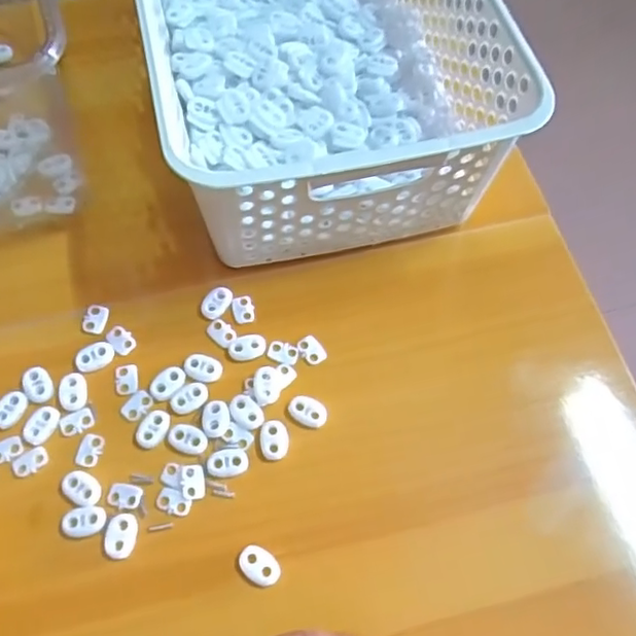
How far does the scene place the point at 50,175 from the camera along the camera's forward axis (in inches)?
16.70

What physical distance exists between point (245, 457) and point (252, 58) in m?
0.258

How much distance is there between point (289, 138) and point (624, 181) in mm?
1446

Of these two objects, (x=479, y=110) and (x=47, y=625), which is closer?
(x=47, y=625)

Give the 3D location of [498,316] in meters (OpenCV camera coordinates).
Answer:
(0.116, -0.001, 0.406)

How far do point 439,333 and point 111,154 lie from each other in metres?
0.260

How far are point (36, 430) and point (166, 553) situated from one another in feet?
0.336

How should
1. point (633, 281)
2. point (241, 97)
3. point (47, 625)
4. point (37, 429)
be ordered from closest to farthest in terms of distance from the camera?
point (47, 625) < point (37, 429) < point (241, 97) < point (633, 281)

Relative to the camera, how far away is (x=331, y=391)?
0.378m

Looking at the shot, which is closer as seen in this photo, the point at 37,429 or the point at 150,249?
the point at 37,429

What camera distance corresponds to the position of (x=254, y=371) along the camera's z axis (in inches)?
15.01

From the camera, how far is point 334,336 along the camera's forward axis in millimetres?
393

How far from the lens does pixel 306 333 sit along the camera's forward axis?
394 millimetres

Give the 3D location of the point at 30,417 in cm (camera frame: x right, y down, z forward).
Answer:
(-16.5, 5.7, 36.3)

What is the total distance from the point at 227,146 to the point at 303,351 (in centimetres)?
13.6

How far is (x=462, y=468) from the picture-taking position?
14.39 inches

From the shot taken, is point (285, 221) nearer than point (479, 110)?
Yes

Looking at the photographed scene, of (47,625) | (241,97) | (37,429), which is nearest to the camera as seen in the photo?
(47,625)

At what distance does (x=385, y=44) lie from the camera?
446 millimetres

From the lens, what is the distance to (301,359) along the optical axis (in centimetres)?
38.8

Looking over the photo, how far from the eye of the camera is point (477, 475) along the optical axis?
36.6 cm

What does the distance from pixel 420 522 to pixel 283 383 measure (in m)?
0.111

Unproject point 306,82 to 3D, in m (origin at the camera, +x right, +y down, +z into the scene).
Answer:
(-0.008, -0.154, 0.416)
